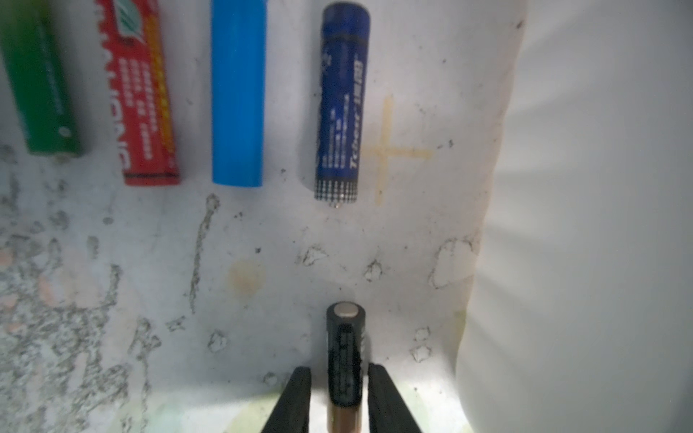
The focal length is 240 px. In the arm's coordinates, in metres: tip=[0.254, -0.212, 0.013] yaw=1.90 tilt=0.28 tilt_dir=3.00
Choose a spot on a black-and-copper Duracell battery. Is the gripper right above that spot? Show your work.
Black-and-copper Duracell battery: pixel (345, 313)
Spot straight below the gripper: (340, 366)
Offset right in the image ≈ 0.001 m
Offset up in the image ≈ 0.025 m
Image right, in the arm's axes = (cos(yaw), sin(yaw)) = (cos(1.90), sin(1.90)) = (-0.323, 0.946)
Image up, in the arm's axes = (-sin(yaw), cos(yaw)) = (-0.946, -0.323)
Move = offset right × image right + offset up × image up = 0.001 × (-0.323, 0.946) + 0.025 × (-0.946, -0.323) = (-0.024, -0.007) m
New position = tip + move = (0.254, -0.212) + (-0.024, -0.007) = (0.230, -0.219) m
Length of the move = √((-0.024)² + (-0.007)²) = 0.025 m
Lined up (within 0.02 m)? 0.025 ≥ 0.02, so no
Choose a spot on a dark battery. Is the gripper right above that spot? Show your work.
Dark battery: pixel (345, 17)
Spot straight below the gripper: (340, 366)
Offset right in the image ≈ 0.001 m
Offset up in the image ≈ 0.105 m
Image right, in the arm's axes = (cos(yaw), sin(yaw)) = (cos(1.90), sin(1.90)) = (-0.323, 0.946)
Image up, in the arm's axes = (-sin(yaw), cos(yaw)) = (-0.946, -0.323)
Move = offset right × image right + offset up × image up = 0.001 × (-0.323, 0.946) + 0.105 × (-0.946, -0.323) = (-0.100, -0.033) m
New position = tip + move = (0.254, -0.212) + (-0.100, -0.033) = (0.154, -0.245) m
Length of the move = √((-0.100)² + (-0.033)²) = 0.105 m
Lined up (within 0.02 m)? 0.105 ≥ 0.02, so no
